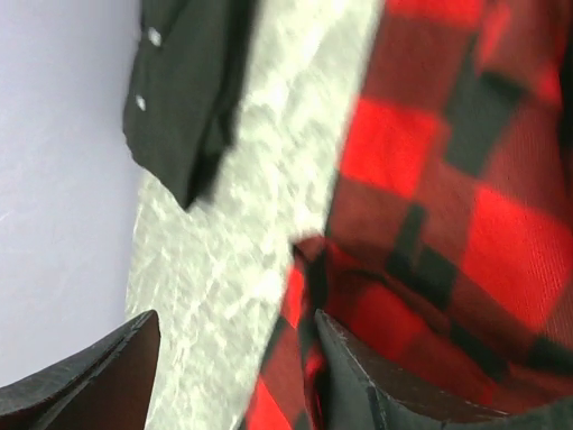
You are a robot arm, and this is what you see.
Suppose the image is cut down the middle and the two halves trade places. Would the part of the plaid shirt located at column 456, row 257 then sit in the left-hand half? -> yes
If the image were cropped to keep only x >= width / 2, would the part of the black shirt located at column 190, row 62 be cut out? -> yes
